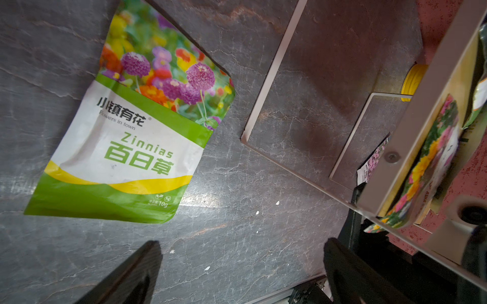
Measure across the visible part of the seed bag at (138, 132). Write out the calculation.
True size: about 17.4 cm
Endpoints: (100, 218), (183, 35)
Size in pixels = sqrt((183 - 100)^2 + (218 - 35)^2) = 201 px
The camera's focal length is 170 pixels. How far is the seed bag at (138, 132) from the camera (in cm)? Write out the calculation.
Depth = focal length * true size / size in pixels = 170 * 17.4 / 201 = 14.7 cm
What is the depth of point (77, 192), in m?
0.148
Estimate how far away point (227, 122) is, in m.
0.213
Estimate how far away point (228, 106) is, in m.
0.197
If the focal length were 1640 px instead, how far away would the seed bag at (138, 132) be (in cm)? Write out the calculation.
Depth = focal length * true size / size in pixels = 1640 * 17.4 / 201 = 142.0 cm
